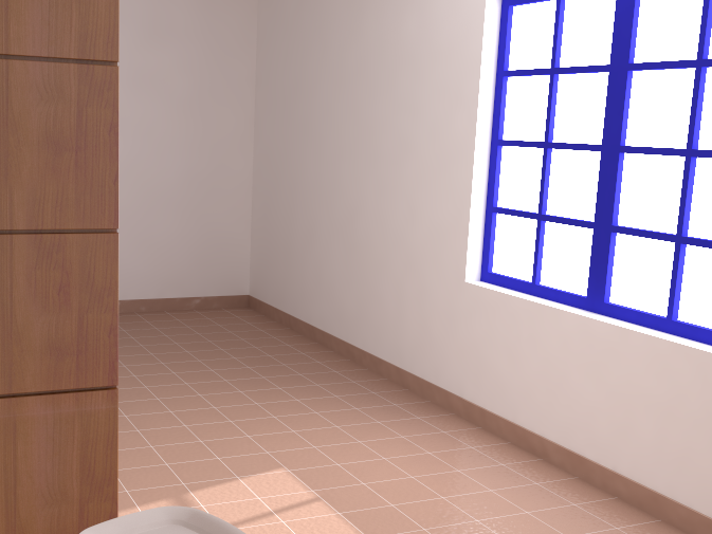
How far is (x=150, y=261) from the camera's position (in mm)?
7175

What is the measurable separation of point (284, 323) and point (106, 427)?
4624 mm

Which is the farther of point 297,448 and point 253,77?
point 253,77

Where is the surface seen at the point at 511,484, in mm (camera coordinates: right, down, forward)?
(662, 931, 4021)

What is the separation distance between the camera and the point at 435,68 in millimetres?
5116

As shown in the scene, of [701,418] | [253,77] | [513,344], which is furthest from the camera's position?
[253,77]

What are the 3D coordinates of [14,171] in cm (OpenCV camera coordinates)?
(-79, -22, 215)

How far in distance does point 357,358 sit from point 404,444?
1.54 m

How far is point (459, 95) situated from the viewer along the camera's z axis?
4.92 meters

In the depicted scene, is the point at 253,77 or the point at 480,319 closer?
the point at 480,319

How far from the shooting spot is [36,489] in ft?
7.48

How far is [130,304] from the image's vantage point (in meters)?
7.14

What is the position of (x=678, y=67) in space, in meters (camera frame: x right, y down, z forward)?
(1.25, -0.78, 3.78)

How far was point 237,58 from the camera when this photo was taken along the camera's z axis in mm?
7264

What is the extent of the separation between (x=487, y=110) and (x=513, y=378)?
53.1 inches

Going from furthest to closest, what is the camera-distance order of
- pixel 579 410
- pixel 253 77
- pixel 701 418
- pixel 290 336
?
pixel 253 77, pixel 290 336, pixel 579 410, pixel 701 418

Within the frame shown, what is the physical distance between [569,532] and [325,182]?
3.33 metres

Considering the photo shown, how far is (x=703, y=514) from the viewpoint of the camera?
357 centimetres

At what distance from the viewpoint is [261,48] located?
7226mm

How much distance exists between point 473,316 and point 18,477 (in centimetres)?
298

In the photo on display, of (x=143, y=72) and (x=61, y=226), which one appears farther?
(x=143, y=72)

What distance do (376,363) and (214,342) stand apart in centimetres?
124

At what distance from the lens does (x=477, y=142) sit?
15.8 feet
